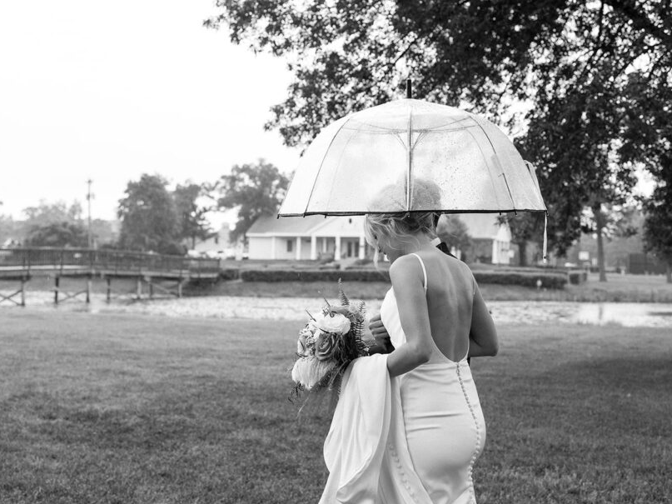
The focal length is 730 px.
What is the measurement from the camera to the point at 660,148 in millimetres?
11520

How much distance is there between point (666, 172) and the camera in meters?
12.0

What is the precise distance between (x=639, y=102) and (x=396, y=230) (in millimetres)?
6732

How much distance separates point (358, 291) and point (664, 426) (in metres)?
36.1

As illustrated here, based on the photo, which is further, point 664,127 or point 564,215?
point 564,215

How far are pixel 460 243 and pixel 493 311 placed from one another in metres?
26.2

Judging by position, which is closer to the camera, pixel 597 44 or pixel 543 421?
pixel 543 421

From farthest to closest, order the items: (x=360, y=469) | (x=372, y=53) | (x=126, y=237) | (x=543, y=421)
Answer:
(x=126, y=237), (x=372, y=53), (x=543, y=421), (x=360, y=469)

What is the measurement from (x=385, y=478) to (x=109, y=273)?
41944 mm

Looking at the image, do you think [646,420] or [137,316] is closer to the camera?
[646,420]

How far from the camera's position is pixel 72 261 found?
40.6m

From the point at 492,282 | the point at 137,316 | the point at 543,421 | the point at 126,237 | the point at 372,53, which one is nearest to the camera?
the point at 543,421

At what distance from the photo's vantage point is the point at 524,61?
10992 mm

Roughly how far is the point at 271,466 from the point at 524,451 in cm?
218

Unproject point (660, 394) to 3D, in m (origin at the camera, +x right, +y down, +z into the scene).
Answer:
(4.11, 1.80, 9.19)

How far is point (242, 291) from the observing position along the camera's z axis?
4575cm

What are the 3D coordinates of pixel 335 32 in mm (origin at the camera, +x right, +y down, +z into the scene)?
(-12, -3312, 10924)

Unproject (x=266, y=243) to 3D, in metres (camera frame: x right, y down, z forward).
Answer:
(-7.25, -0.88, 76.39)

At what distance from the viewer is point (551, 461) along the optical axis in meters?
5.98

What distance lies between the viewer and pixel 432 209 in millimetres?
2945

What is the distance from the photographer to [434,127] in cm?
345

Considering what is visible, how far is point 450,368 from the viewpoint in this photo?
9.75 ft

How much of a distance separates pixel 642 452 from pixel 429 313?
170 inches
